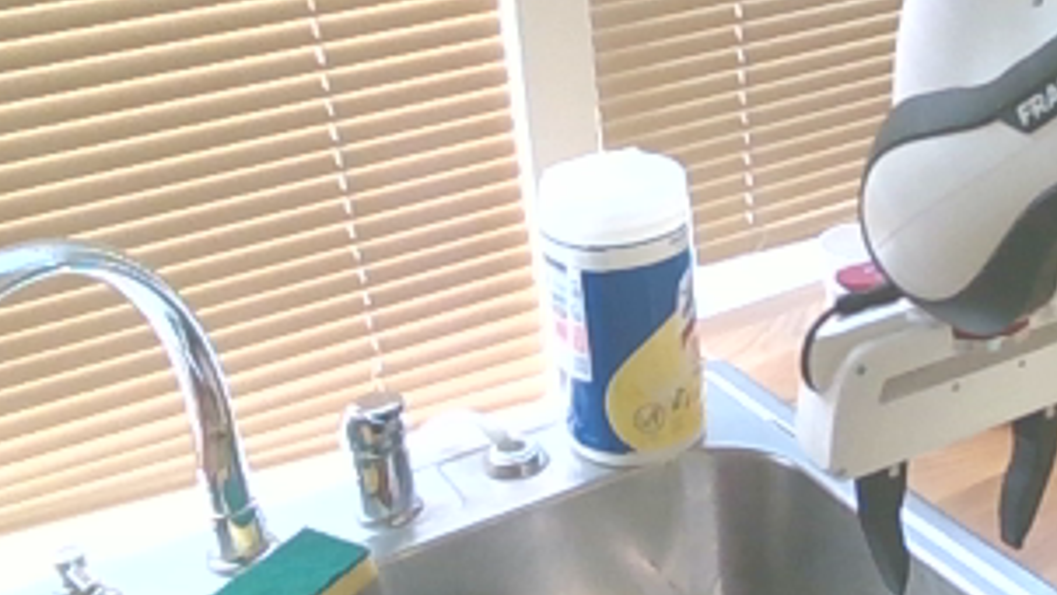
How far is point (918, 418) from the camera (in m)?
0.71
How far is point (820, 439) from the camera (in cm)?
69.2
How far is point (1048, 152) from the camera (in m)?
0.50
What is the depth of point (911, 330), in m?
0.69
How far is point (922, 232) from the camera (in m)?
0.54
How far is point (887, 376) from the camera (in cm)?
69.3
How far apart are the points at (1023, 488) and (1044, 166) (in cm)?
33.6
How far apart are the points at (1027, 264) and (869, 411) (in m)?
0.19
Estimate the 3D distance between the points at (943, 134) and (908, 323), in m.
0.18
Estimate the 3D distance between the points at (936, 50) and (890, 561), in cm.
28.8
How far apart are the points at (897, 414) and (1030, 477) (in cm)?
12.6
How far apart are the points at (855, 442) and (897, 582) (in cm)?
11.1
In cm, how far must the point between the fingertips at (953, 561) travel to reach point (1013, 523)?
4.3
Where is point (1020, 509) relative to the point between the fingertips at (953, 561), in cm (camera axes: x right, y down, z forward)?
3.8, -3.0, 0.1
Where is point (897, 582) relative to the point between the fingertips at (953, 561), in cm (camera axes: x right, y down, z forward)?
-3.7, 0.4, -3.4
